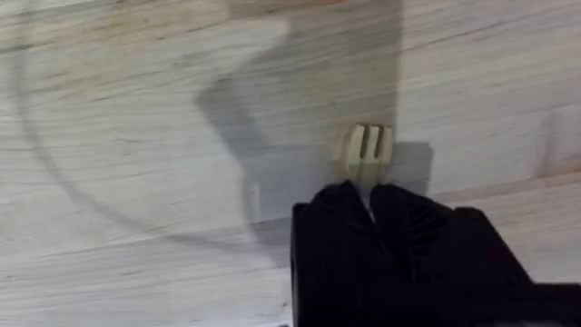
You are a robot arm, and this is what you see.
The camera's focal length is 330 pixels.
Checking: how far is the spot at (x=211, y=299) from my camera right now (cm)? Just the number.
23.6
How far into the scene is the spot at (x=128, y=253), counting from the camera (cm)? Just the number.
21.6
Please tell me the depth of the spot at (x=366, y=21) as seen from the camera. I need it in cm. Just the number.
16.6
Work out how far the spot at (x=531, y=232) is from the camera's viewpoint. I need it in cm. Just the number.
23.0
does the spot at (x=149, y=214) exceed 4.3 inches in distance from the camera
yes
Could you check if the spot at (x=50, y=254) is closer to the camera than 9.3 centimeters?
no
